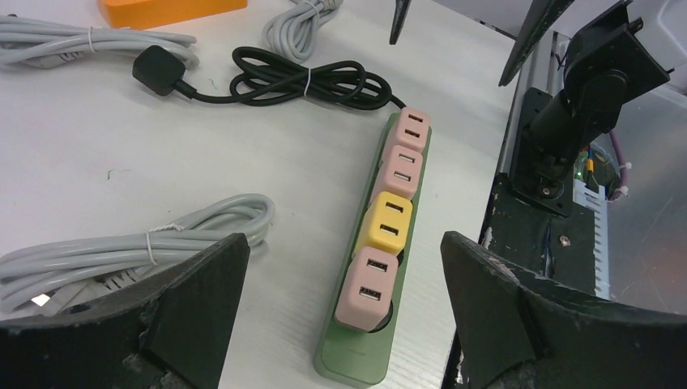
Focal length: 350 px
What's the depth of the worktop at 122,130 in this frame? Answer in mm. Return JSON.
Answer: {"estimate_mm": 306}
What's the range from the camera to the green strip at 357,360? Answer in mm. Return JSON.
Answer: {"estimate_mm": 224}
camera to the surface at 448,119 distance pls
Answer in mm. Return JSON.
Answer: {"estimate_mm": 413}
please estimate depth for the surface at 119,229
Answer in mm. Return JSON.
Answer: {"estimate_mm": 260}
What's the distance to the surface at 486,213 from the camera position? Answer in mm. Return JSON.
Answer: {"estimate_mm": 355}
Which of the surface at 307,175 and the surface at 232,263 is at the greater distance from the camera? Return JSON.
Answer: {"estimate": "surface at 307,175"}
